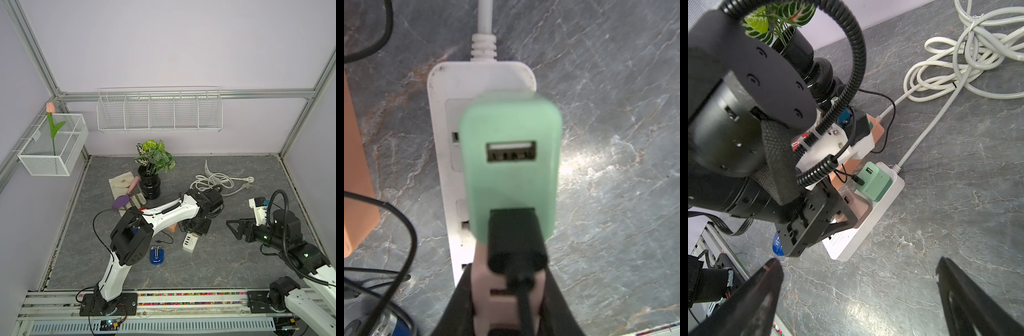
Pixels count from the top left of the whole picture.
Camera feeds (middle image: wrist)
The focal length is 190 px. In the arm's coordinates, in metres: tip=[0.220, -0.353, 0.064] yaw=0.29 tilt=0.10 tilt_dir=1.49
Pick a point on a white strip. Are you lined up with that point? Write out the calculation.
White strip: at (445, 96)
Going straight down, the gripper lands at: (497, 210)
Gap right in the picture ≈ -0.024 m
Gap up in the picture ≈ 0.078 m
Picture right, in the arm's axes = (cos(yaw), sin(yaw)) = (cos(0.29), sin(0.29)) = (0.958, 0.286)
Picture up, in the arm's axes = (-sin(yaw), cos(yaw)) = (-0.286, 0.958)
Move = gap right × picture right + gap up × picture up = -0.024 × (0.958, 0.286) + 0.078 × (-0.286, 0.958) = (-0.045, 0.068) m
New position = tip + move = (0.220, -0.353) + (-0.045, 0.068) = (0.175, -0.285) m
Length of the move = √((-0.045)² + 0.068²) = 0.082 m
Lined up (within 0.02 m)? 0.082 ≥ 0.02, so no
